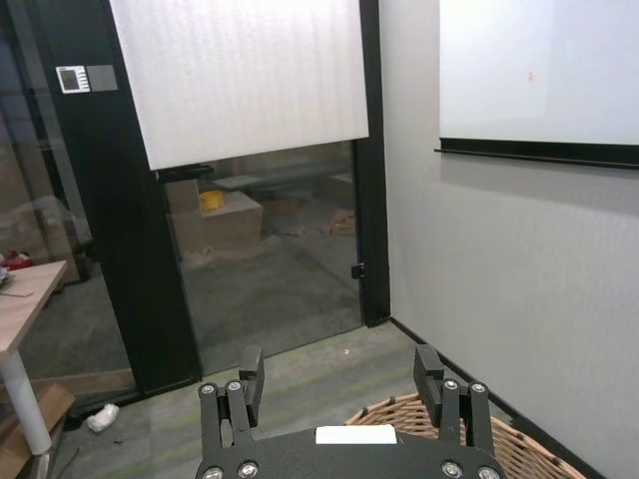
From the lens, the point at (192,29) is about 143.7 centimeters away.
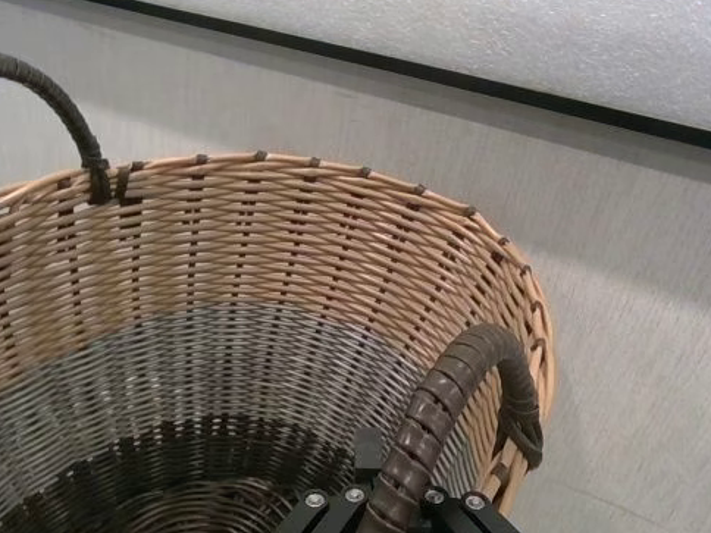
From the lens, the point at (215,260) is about 41.7 centimeters away.
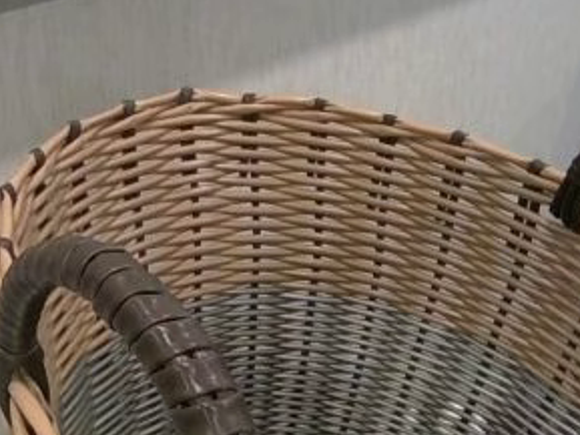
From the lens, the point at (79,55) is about 49.1 centimeters away.
